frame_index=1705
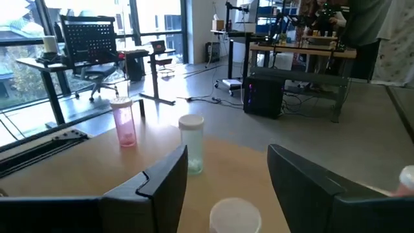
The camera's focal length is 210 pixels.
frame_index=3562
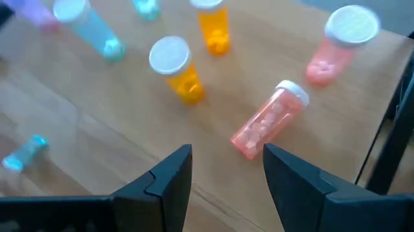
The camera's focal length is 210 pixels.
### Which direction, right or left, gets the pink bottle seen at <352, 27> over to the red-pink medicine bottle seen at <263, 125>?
left

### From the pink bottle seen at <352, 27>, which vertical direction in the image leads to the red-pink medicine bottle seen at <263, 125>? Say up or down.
down

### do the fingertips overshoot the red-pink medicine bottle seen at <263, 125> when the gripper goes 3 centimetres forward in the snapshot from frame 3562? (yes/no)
no

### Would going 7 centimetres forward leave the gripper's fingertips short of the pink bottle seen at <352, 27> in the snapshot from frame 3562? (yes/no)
no

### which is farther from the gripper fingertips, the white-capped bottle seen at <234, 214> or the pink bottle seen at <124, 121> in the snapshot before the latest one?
the pink bottle

